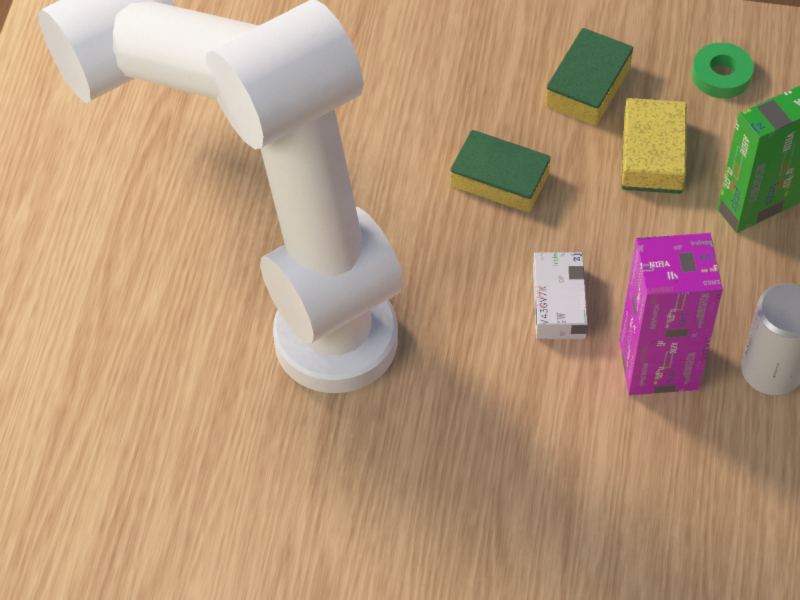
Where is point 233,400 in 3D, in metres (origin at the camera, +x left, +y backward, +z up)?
(0.175, -1.980, -0.106)

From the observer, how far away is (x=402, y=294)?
2.052 meters

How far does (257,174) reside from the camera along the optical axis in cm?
214.4

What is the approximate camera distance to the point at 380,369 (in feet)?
6.495

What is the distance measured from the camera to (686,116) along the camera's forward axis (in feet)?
7.022

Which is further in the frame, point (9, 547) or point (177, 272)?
point (177, 272)

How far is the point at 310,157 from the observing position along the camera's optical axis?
68.99 inches

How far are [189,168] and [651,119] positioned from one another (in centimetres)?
52.9

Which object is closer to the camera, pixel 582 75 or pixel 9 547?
pixel 9 547

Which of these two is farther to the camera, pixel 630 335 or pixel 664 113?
pixel 664 113

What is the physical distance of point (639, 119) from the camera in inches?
84.10

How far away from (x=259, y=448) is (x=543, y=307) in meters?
0.337

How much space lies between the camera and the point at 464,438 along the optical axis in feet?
6.406

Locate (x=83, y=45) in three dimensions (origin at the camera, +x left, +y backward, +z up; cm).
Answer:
(29.9, -178.0, 24.1)

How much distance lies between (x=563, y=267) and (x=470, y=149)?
18.8 centimetres

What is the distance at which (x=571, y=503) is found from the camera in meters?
1.910

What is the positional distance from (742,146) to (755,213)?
11.3cm
